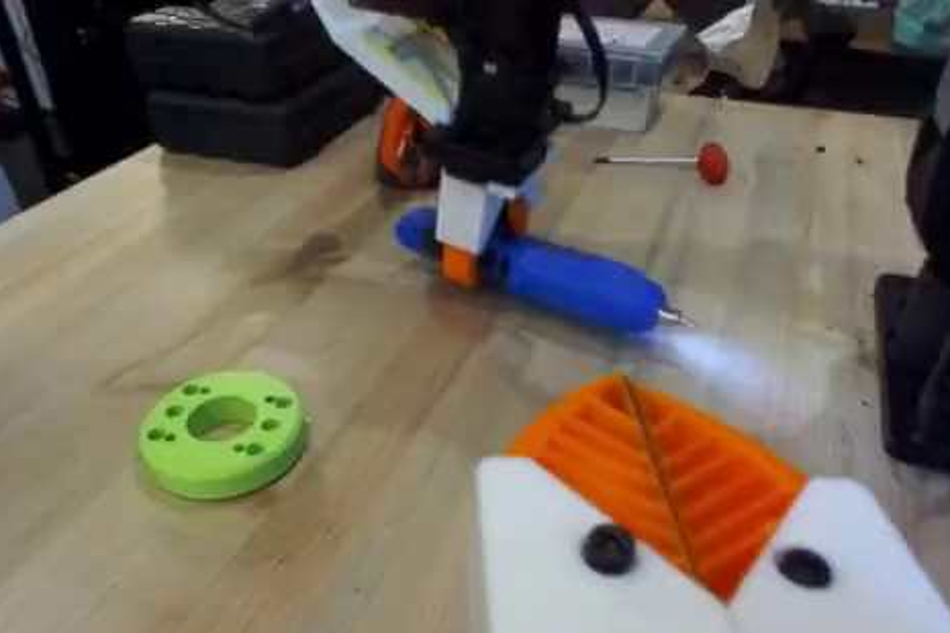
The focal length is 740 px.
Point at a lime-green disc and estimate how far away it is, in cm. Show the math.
Position in the image: (225, 429)
Edges: (139, 435), (305, 435)
Apparent size = 305 - 139 = 166 px
True size: about 8.8 cm
Depth = focal length * true size / apparent size = 740 * 8.8 / 166 = 39.2 cm
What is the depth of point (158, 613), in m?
0.332
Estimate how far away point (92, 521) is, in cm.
37.5
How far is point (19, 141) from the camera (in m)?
2.754
